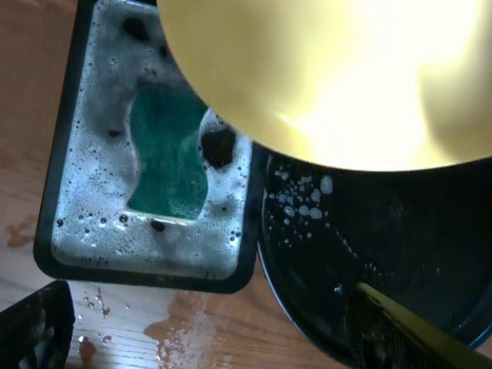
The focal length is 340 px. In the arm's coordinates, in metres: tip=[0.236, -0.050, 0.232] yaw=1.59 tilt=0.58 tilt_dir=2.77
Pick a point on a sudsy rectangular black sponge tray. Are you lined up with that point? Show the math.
Sudsy rectangular black sponge tray: pixel (62, 179)
Where the gripper would land: (147, 233)
Offset right in the picture ~ -0.076 m
Offset up in the picture ~ 0.048 m
Picture right, in the arm's axes = (cos(yaw), sin(yaw)) = (cos(1.59), sin(1.59)) = (-0.019, 1.000)
Picture up, in the arm's axes = (-sin(yaw), cos(yaw)) = (-1.000, -0.019)
Move = offset right * picture right + offset up * picture up = -0.076 * (-0.019, 1.000) + 0.048 * (-1.000, -0.019) = (-0.047, -0.077) m
New position = tip + move = (0.236, -0.050) + (-0.047, -0.077) = (0.189, -0.127) m
Length of the move = sqrt((-0.047)**2 + (-0.077)**2) = 0.090 m
Lined up (within 0.02 m)? 0.090 >= 0.02, so no
